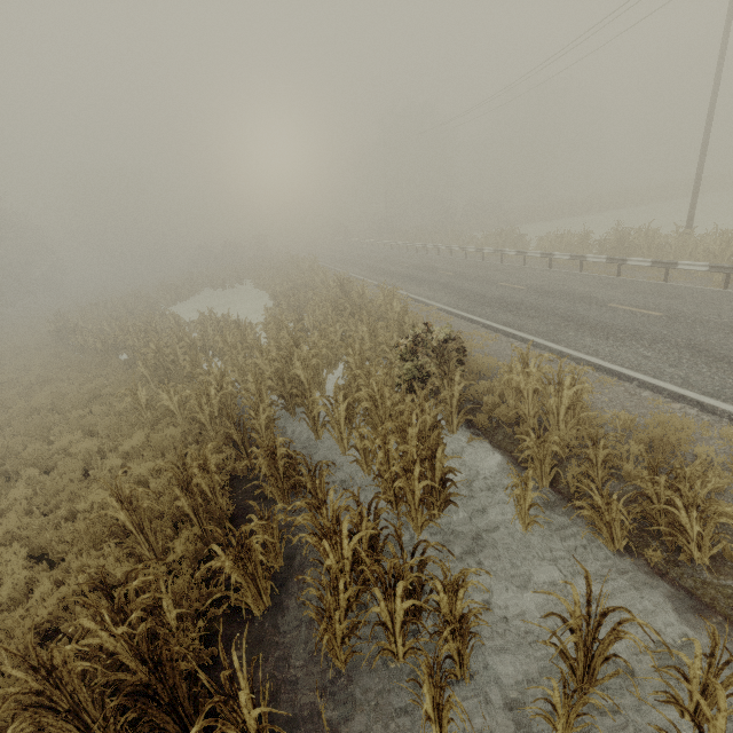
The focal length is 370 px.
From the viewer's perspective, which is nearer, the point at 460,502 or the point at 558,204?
the point at 460,502

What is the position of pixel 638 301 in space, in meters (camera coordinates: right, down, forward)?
(9.32, -2.22, 12.56)

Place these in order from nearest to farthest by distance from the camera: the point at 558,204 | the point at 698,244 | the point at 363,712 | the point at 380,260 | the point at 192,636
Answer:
the point at 363,712 → the point at 192,636 → the point at 698,244 → the point at 380,260 → the point at 558,204

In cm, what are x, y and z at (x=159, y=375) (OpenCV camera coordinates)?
(-765, 32, 1356)

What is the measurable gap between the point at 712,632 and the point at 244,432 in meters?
7.50

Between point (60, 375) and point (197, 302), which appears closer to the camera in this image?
point (60, 375)

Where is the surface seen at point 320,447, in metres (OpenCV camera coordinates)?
(-1.12, 1.95, 8.84)

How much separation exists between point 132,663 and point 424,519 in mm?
3872

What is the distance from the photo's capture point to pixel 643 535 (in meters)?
5.27

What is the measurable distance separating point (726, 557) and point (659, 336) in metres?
7.10

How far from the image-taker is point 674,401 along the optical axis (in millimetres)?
7684

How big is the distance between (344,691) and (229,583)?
8.01 ft

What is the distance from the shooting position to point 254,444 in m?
8.51

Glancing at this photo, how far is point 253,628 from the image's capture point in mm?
5098

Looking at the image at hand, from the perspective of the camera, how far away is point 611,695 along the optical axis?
3.93 metres

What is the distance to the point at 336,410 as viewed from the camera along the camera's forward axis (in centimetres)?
795

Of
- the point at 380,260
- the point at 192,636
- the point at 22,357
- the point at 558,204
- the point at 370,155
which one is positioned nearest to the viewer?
the point at 192,636

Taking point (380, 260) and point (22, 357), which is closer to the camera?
point (22, 357)

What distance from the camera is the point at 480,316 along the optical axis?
14227mm
